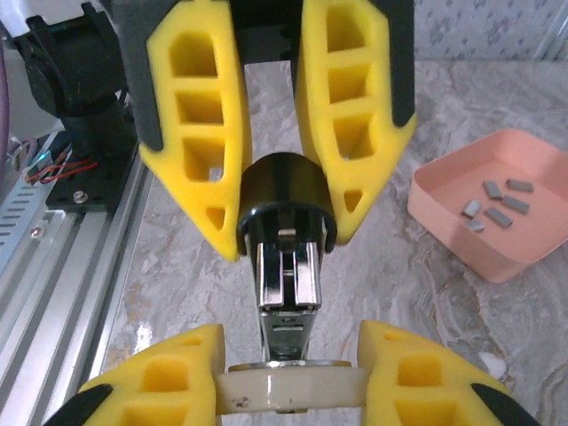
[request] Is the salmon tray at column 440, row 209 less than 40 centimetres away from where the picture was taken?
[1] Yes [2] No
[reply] [1] Yes
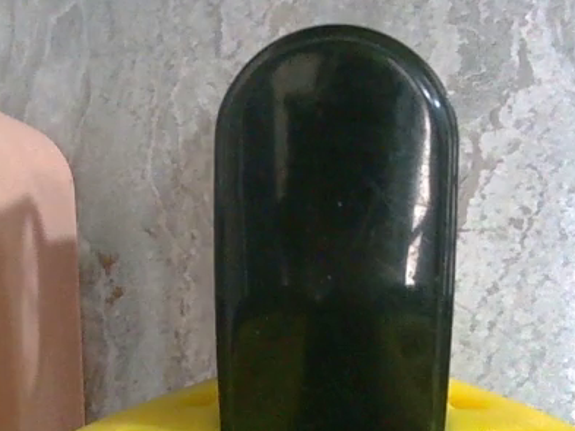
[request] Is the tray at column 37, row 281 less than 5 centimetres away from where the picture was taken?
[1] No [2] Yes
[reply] [1] No
